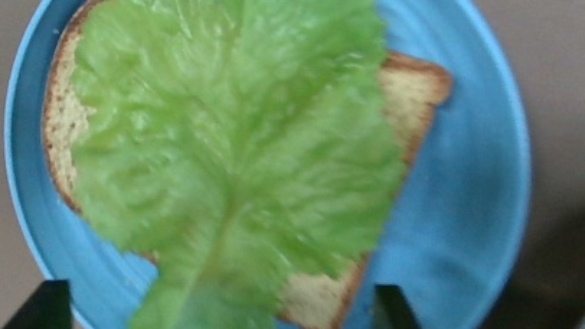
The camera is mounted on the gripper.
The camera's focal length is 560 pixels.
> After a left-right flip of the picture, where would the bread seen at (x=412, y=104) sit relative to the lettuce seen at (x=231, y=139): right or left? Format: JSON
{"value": "left"}
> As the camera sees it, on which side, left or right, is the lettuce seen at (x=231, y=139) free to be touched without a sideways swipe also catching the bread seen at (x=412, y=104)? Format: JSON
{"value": "left"}
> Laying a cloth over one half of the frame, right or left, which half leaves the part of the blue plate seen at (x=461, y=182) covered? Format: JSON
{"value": "right"}
